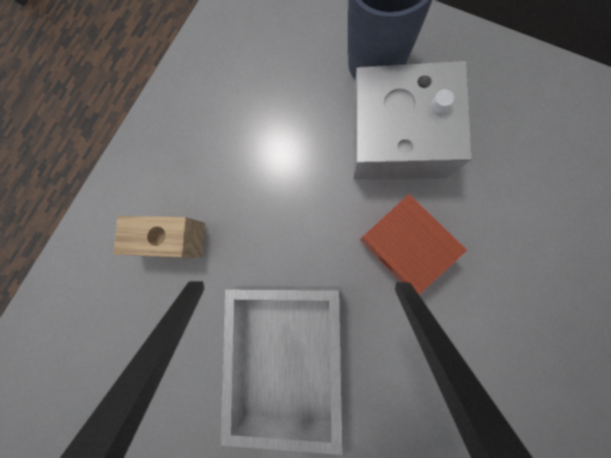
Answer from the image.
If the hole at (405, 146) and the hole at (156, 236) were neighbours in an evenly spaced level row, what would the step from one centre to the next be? 0.225 m.
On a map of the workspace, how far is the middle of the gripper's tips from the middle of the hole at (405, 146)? 0.125 m.
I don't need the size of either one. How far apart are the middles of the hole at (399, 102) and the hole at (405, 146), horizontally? 0.037 m.
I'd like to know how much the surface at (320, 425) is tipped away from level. 88°.
